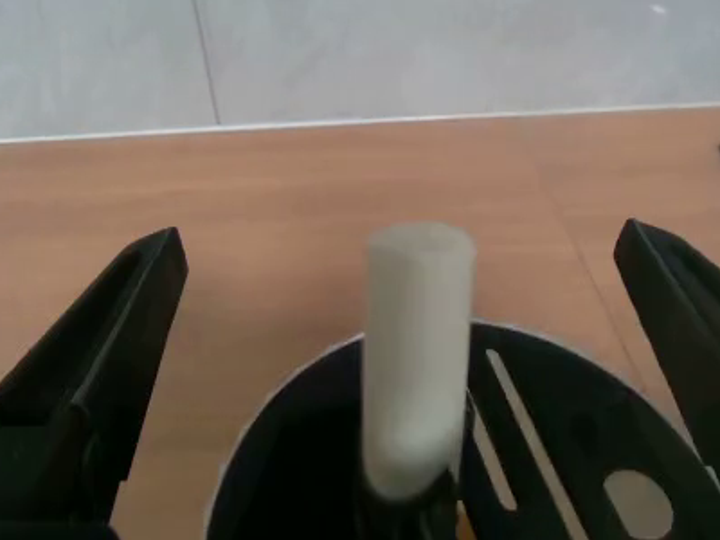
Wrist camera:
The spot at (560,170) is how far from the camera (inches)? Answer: 23.8 inches.
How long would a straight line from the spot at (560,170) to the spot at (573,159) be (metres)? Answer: 0.027 metres.
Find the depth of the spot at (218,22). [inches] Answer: 21.8 inches.
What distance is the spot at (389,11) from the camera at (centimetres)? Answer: 56.1 centimetres.
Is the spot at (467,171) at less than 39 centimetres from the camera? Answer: No.
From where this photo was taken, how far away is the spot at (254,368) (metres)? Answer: 0.427 metres.
